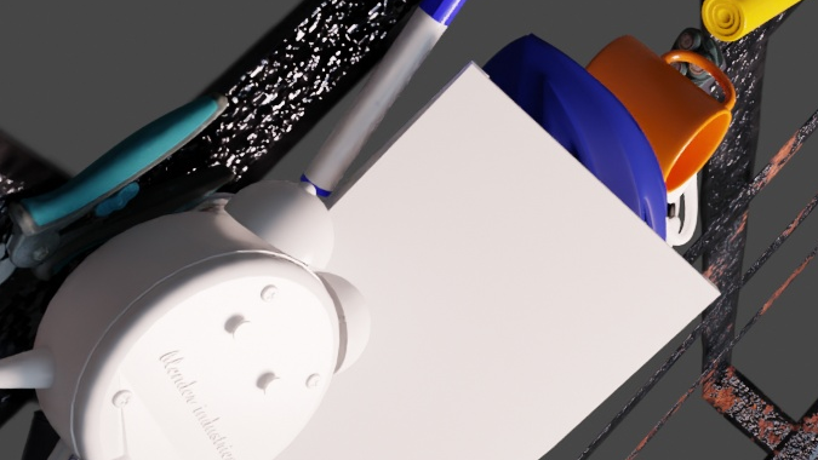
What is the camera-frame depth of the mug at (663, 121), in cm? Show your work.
Edge pixels: (617, 37), (703, 166)
Real span parallel to the image plane: about 11.6 cm
Apparent span = sqrt((703 - 617)^2 + (166 - 37)^2) = 155 px
Focal length: about 1110 px
Distance from the camera = focal length * real span / apparent span = 1110 * 11.6 / 155 = 83.1 cm
